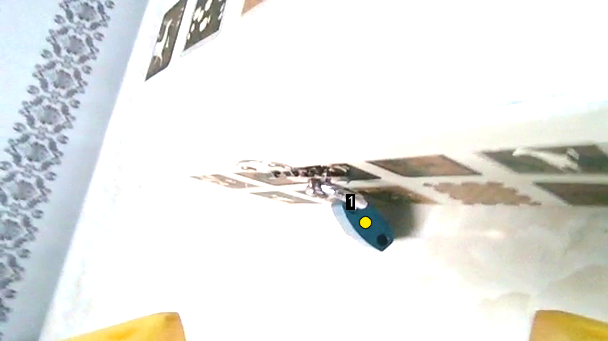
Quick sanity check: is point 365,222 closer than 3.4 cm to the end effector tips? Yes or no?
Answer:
No
